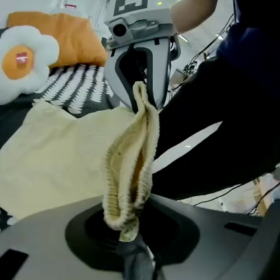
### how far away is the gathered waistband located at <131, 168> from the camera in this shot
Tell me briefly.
96 mm from the camera.

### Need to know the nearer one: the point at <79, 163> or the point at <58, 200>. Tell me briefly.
That's the point at <58, 200>.

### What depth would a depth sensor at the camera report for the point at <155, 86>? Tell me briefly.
I'd estimate 107 mm.

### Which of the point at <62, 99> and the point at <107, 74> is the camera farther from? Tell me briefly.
The point at <62, 99>, I'd say.

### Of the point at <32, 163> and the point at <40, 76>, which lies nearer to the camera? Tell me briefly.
Should be the point at <32, 163>.

